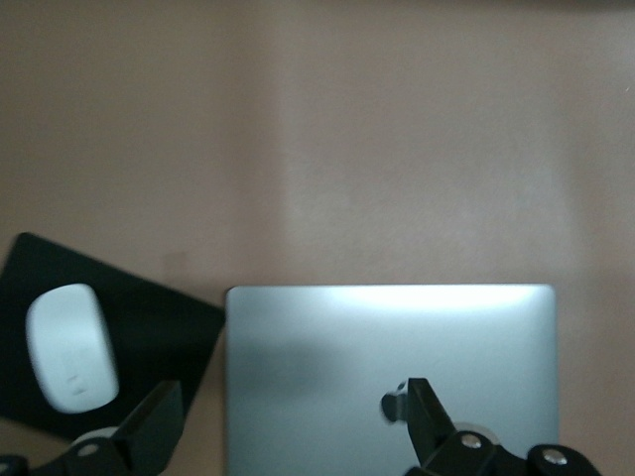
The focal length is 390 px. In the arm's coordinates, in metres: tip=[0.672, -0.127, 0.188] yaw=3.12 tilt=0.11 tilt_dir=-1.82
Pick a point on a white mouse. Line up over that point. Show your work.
White mouse: pixel (70, 345)
Where the gripper would land: (305, 314)
Offset right in the picture: about -0.201 m
Offset up in the picture: about -0.019 m
Picture right, in the arm's axes = (cos(yaw), sin(yaw)) = (cos(3.12), sin(3.12)) = (-1.000, 0.022)
Picture up, in the arm's axes = (-sin(yaw), cos(yaw)) = (-0.022, -1.000)
Move = offset right * picture right + offset up * picture up = -0.201 * (-1.000, 0.022) + (-0.019) * (-0.022, -1.000) = (0.201, 0.015) m
New position = tip + move = (0.672, -0.127) + (0.201, 0.015) = (0.873, -0.112) m
Length of the move = sqrt(0.201^2 + 0.015^2) = 0.202 m
Lined up to begin with (within 0.02 m)? 0.202 >= 0.02, so no
